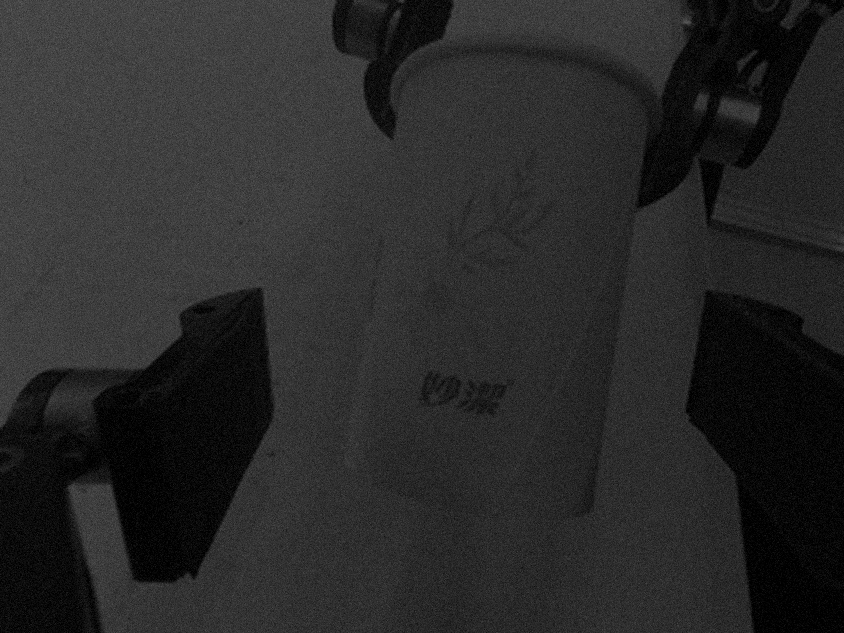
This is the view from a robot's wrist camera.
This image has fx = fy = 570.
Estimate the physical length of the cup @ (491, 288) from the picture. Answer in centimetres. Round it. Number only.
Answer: 8
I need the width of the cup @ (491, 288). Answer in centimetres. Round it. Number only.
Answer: 5
